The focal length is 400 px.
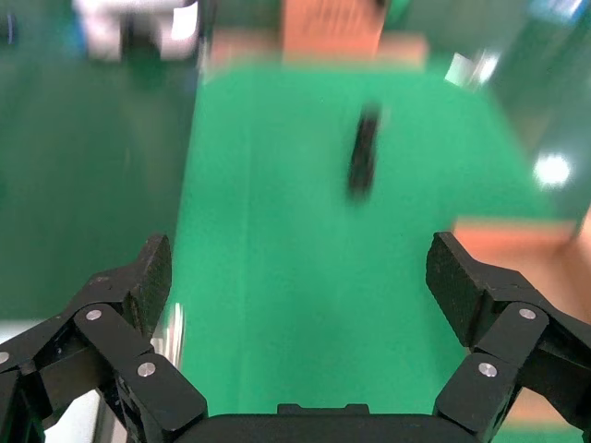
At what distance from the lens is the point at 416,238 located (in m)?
0.574

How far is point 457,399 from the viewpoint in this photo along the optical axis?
7.4cm

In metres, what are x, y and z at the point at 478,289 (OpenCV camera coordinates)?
(0.051, 0.019, 0.114)

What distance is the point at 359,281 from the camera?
52.7 centimetres

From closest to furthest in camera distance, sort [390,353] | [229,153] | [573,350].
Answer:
[573,350], [390,353], [229,153]

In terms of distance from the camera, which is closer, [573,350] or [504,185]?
[573,350]

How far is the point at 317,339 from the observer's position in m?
0.479

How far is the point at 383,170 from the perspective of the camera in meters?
0.647

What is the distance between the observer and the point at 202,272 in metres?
0.517

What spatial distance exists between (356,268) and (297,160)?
0.208 meters

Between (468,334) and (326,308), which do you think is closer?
(468,334)

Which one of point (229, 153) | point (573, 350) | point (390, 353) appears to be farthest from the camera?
point (229, 153)

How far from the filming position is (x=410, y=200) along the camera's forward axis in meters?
0.613

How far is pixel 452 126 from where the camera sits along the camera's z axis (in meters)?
0.721

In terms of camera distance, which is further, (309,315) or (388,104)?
(388,104)

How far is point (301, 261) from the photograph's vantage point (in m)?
0.538

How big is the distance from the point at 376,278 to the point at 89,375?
1.525 feet

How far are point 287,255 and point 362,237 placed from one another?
0.358 ft

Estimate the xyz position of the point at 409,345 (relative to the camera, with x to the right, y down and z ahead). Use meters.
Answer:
(0.135, 0.148, 0.483)

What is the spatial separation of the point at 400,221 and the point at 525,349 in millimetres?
513

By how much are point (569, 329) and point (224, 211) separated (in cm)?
50.7

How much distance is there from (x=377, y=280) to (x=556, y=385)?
43.4 cm

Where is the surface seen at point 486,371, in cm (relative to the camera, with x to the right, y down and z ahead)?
(3.8, 3.0, 8.1)
